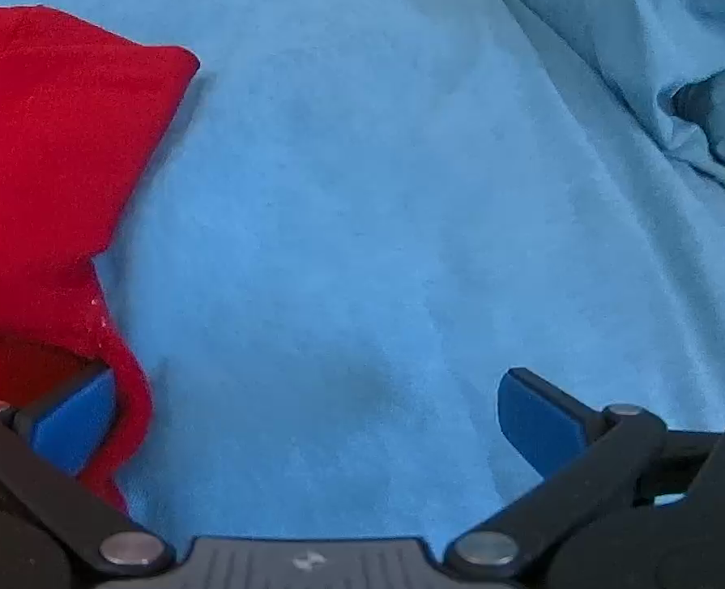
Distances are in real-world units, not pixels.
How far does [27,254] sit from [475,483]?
0.449ft

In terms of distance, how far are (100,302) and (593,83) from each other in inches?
11.13

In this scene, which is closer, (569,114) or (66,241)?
(66,241)

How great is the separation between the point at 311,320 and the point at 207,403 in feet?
0.127

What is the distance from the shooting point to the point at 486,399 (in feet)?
0.524

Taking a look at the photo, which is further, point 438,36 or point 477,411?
point 438,36

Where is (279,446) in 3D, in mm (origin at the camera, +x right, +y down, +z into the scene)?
(-19, 36, 137)

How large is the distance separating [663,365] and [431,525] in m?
0.100

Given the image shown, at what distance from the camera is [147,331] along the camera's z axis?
15.0 centimetres

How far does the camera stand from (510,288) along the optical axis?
19.0cm

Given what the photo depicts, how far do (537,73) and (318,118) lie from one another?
146mm

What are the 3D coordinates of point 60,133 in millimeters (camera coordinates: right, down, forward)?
(-107, -57, 190)

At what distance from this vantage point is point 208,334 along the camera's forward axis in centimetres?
15.4

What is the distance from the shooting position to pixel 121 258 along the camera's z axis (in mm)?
166

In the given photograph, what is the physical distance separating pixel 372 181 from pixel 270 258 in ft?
0.184

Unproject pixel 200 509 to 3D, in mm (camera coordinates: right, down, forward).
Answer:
(-35, 48, 124)

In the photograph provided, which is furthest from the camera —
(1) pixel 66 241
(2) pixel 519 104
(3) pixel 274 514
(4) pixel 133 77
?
(2) pixel 519 104

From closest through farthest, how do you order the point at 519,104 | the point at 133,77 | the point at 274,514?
the point at 274,514
the point at 133,77
the point at 519,104

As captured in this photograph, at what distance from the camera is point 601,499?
71 millimetres

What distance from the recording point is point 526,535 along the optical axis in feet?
0.213

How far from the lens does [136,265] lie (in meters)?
0.165

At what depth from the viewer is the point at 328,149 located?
22.2 centimetres
